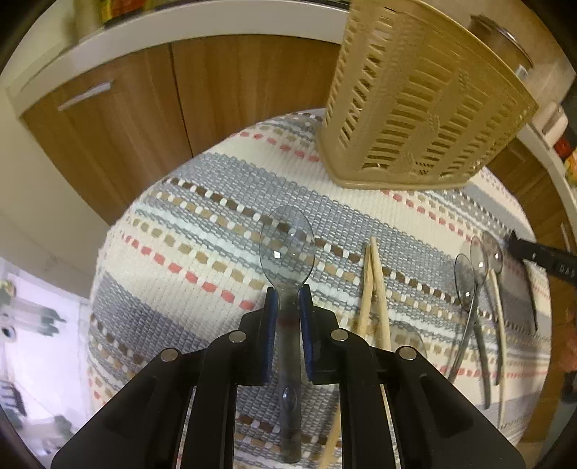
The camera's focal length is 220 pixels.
**Question:** How far back is pixel (113, 206) relative to pixel (278, 88), as seen by the camera?
**Answer:** ~21.7 cm

**Question:** Could you estimate how far pixel (209, 140) is from the camera?
**Answer:** ~35.7 cm

**Question:** How far does pixel (102, 228) lie from the point of view of this shot?
**Answer:** ~54.6 cm

